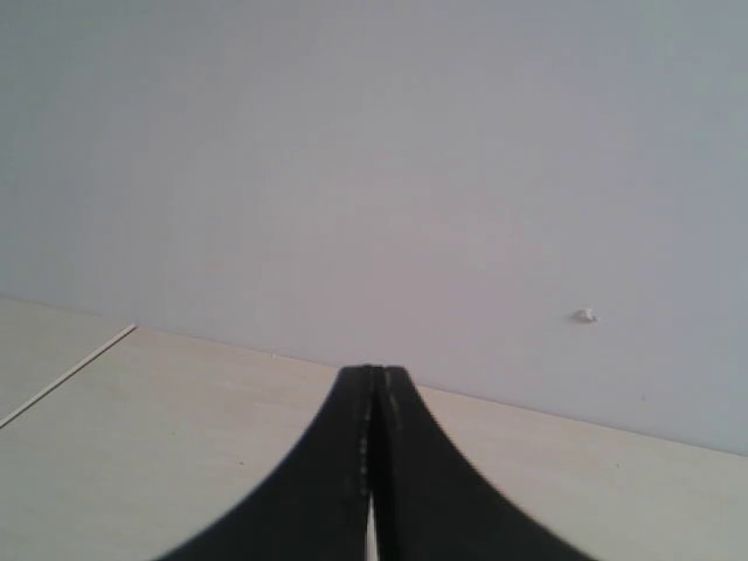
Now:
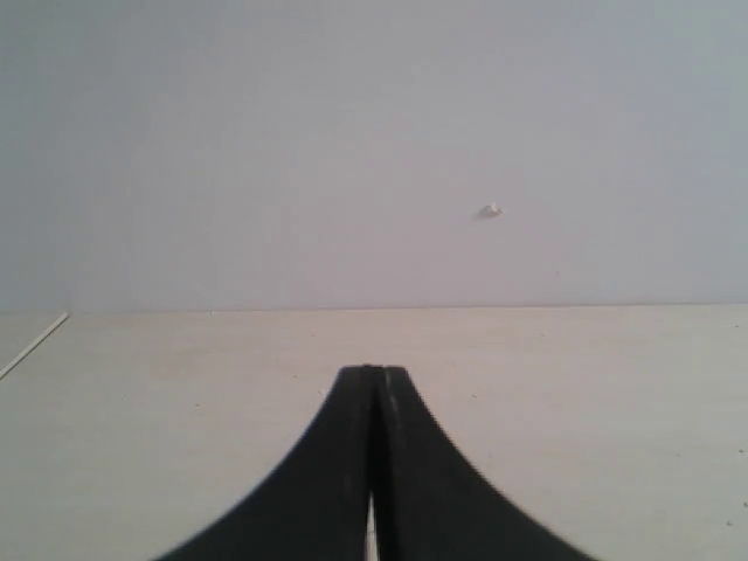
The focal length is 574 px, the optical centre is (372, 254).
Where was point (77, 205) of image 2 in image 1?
[168, 224]
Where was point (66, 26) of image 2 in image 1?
[197, 55]
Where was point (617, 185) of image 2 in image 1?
[734, 320]
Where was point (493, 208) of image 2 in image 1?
[587, 315]
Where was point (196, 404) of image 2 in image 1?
[241, 462]
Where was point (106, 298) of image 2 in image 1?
[174, 318]
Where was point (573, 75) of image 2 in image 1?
[709, 197]
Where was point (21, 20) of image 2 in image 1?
[156, 41]
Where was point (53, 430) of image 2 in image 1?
[96, 457]
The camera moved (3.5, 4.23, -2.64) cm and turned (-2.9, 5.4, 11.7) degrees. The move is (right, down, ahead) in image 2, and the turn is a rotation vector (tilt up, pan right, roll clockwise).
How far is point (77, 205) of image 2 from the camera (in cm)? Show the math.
In image 1: (168, 224)
Lens distortion: small
With the camera's turn undone = (168, 224) rotated by (2.9, -5.4, -11.7) degrees = (100, 243)
Parallax in y = 243 - 205 = 38 px
Pixels from centre = 243 - 254 = -11 px
Depth = (focal length * move down - pixels from centre * move ahead) / parallax = (574 * 4.23 - (-11) * (-2.64)) / 38 = (2428.02 - 29.04) / 38 = 2398.98 / 38 = 63.1 cm
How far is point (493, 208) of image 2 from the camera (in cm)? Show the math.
In image 1: (587, 315)
Lens distortion: small
With the camera's turn undone = (587, 315) rotated by (2.9, -5.4, -11.7) degrees = (532, 247)
Parallax in x = 532 - 493 = 39 px
Pixels from centre = 532 - 372 = 160 px
Depth = (focal length * move right - pixels from centre * move ahead) / parallax = (574 * 3.5 - 160 * (-2.64)) / 39 = (2009 - (-422.4)) / 39 = 2431.4 / 39 = 62.3 cm
